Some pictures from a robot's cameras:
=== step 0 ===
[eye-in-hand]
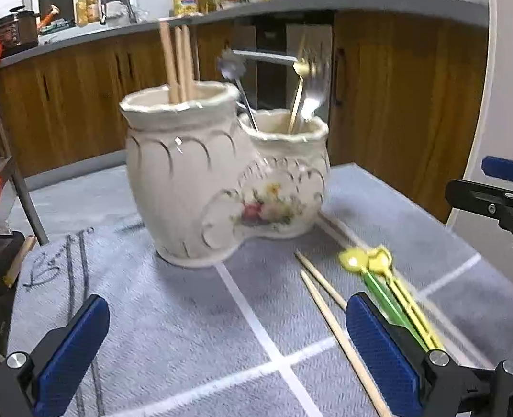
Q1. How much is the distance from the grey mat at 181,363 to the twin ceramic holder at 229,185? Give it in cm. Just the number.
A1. 12.2

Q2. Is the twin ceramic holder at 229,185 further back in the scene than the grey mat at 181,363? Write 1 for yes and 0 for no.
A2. 1

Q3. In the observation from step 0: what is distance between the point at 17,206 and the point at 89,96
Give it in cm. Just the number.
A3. 72.8

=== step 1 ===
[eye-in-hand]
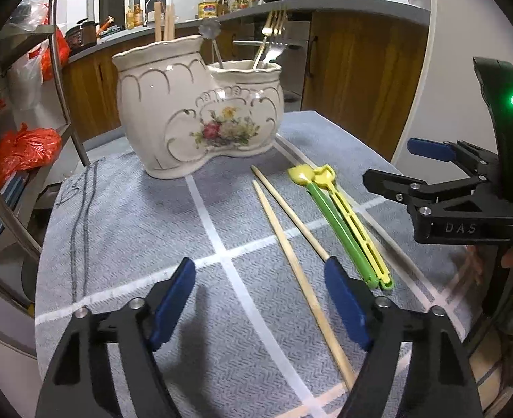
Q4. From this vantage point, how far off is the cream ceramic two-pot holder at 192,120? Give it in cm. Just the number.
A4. 16.3

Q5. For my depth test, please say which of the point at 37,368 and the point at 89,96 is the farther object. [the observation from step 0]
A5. point at 89,96

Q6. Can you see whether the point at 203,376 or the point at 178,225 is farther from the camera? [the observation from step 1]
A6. point at 178,225

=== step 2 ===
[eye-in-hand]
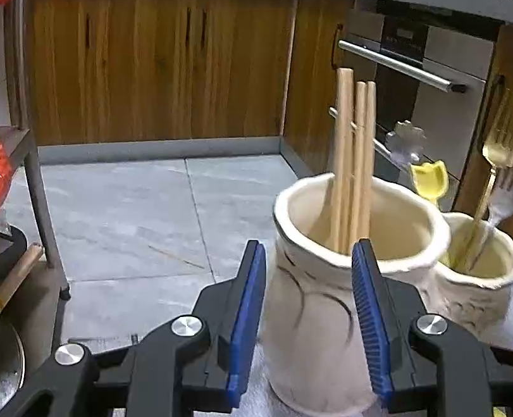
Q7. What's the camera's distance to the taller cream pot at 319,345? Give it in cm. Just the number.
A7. 17.1

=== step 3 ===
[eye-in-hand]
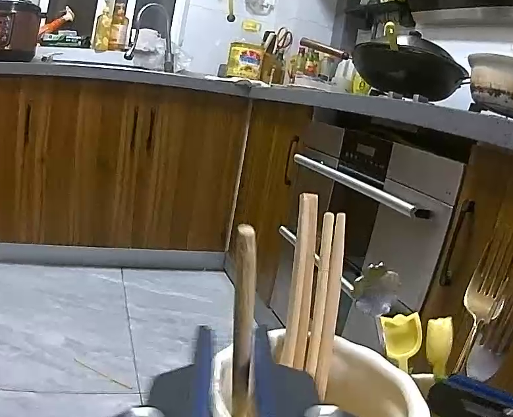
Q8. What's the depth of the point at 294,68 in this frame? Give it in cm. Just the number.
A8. 183.8

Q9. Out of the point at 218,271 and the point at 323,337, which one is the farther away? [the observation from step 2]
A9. point at 218,271

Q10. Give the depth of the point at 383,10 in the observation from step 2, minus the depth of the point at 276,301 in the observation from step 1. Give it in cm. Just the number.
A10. 76.7

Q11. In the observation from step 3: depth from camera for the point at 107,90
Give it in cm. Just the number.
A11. 135.9

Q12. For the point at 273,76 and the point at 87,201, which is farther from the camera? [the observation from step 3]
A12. point at 273,76

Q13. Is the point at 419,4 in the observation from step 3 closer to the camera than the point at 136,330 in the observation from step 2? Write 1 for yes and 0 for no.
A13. 0

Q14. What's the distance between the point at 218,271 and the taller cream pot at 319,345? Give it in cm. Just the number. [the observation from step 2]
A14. 95.7

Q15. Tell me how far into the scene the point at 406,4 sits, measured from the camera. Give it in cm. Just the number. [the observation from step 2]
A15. 79.9

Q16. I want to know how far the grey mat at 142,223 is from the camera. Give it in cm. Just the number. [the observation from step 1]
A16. 16.1

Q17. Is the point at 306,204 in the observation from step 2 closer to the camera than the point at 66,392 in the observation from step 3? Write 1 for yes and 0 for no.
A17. 1

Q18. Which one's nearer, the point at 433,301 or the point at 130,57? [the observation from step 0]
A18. point at 433,301

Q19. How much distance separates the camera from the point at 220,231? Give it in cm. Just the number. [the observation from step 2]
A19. 127.8

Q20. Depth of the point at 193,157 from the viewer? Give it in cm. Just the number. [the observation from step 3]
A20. 155.3

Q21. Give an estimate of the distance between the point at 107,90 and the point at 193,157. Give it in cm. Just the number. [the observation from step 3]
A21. 42.2

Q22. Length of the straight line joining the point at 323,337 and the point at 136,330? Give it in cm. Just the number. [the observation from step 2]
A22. 82.2

